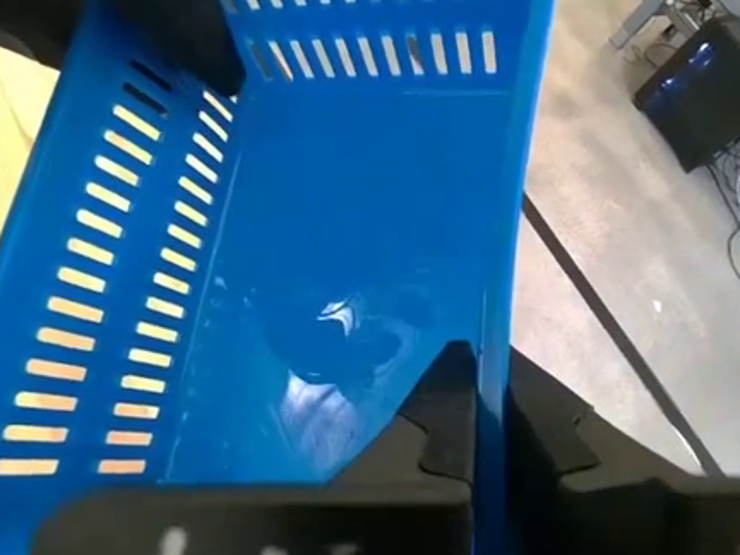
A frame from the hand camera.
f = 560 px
Which is closer: the spot at (437, 148), the spot at (644, 249)?
the spot at (437, 148)
I want the depth gap: how far behind the spot at (442, 264) is the spot at (715, 23)? A rough figure will do.
~2190 millimeters
Of the spot at (636, 45) and the spot at (64, 372), which is a longer way from the camera?
the spot at (636, 45)
camera to the spot at (280, 125) distance pls
A rough figure will do.
~206 millimeters
Kindly provide the distance between the spot at (280, 125) and the spot at (636, 45). A rough figure will do.
~3420 millimeters
What distance separates the spot at (715, 23) from the spot at (442, 264)? A rough figure will do.
~2901 millimeters
